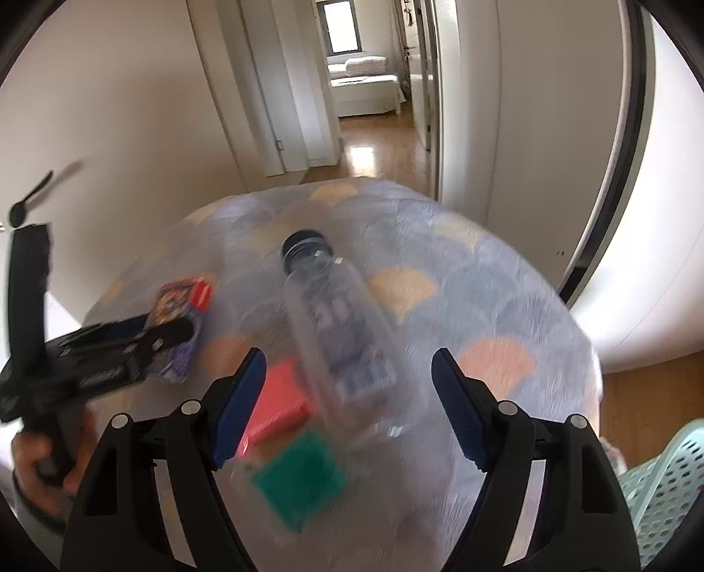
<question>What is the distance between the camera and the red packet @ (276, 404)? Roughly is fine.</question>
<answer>The red packet @ (276, 404) sits about 15 cm away.</answer>
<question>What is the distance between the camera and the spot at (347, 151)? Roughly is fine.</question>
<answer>The spot at (347, 151) sits about 240 cm away.</answer>
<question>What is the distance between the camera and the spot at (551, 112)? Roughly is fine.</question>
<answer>The spot at (551, 112) sits about 33 cm away.</answer>
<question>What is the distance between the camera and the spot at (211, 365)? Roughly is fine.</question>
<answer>The spot at (211, 365) sits about 20 cm away.</answer>
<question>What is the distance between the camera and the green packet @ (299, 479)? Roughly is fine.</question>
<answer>The green packet @ (299, 479) sits about 13 cm away.</answer>
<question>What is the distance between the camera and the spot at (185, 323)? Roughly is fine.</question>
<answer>The spot at (185, 323) sits about 18 cm away.</answer>
